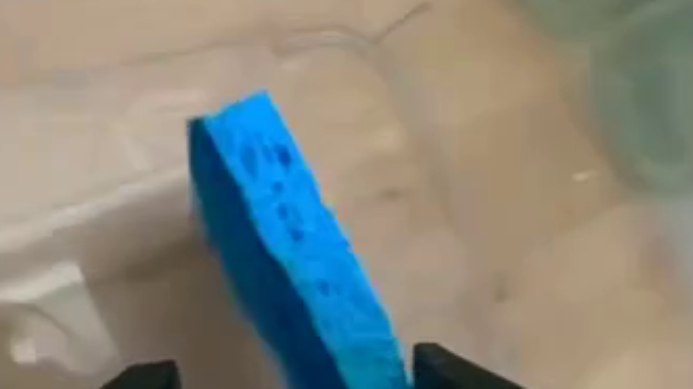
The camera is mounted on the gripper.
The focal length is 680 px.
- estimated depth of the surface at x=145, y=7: 0.168 meters.
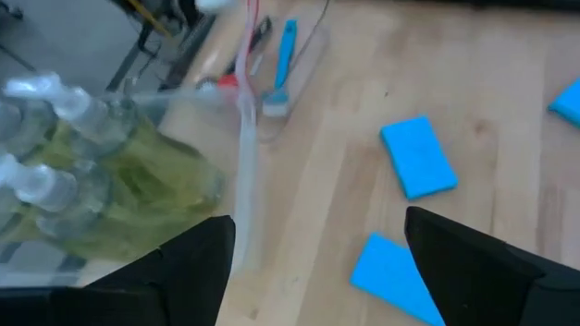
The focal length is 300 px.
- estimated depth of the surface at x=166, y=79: 0.501 meters.
